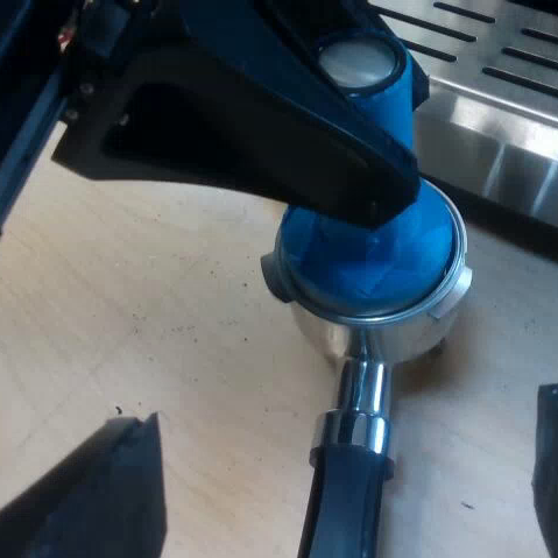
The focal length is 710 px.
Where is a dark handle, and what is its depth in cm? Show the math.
Pixel: (343, 517)
Edge pixels: (309, 499), (379, 510)
Apparent span = √((379 − 309)² + (510 − 499)²) = 71 px
Actual span ≈ 2.0 cm
Depth = focal length × actual span / apparent span = 710 × 2.0 / 71 = 20.0 cm
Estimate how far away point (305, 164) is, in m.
0.16
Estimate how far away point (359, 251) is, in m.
0.20
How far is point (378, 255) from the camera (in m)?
0.20
